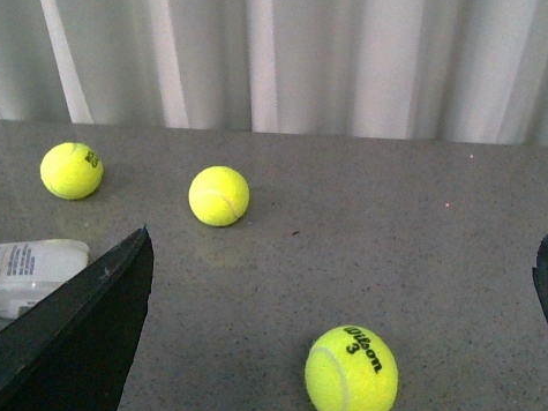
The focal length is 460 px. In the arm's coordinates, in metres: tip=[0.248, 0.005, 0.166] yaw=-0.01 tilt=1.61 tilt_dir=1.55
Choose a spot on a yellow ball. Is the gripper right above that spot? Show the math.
Yellow ball: at (351, 375)
Going straight down, the gripper lands: below the image
Gap right in the image ≈ 0.025 m
Gap up in the image ≈ 0.125 m
Image right, in the arm's axes = (cos(yaw), sin(yaw)) = (cos(-0.01), sin(-0.01)) = (1.000, -0.010)
Image up, in the arm's axes = (-sin(yaw), cos(yaw)) = (0.010, 1.000)
Move = gap right · image right + gap up · image up = 0.025 · (1.000, -0.010) + 0.125 · (0.010, 1.000) = (0.026, 0.125) m
New position = tip + move = (0.248, 0.005) + (0.026, 0.125) = (0.274, 0.130) m
Length of the move = √(0.026² + 0.125²) = 0.128 m
Lined up (within 0.02 m)? 0.128 ≥ 0.02, so no
